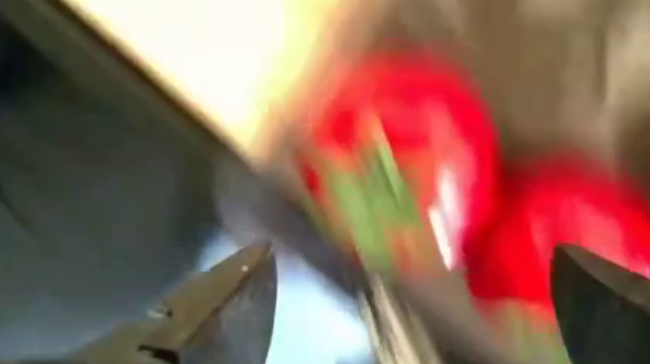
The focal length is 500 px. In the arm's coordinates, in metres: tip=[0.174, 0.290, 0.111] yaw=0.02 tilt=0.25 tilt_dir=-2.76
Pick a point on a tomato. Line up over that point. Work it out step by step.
Tomato: pixel (399, 156)
Spot straight below the gripper: (459, 153)
Error right in the picture ~ -0.019 m
Error up in the picture ~ -0.001 m
Picture right, in the arm's axes = (cos(yaw), sin(yaw)) = (cos(0.02), sin(0.02)) = (1.000, 0.020)
Picture up, in the arm's axes = (-sin(yaw), cos(yaw)) = (-0.020, 1.000)
Move = error right * picture right + error up * picture up = -0.019 * (1.000, 0.020) + (-0.001) * (-0.020, 1.000) = (-0.019, -0.001) m
New position = tip + move = (0.174, 0.290) + (-0.019, -0.001) = (0.155, 0.289) m
Length of the move = sqrt((-0.019)**2 + (-0.001)**2) = 0.019 m
Lined up before the move (within 0.02 m)? 0.019 < 0.02, so yes
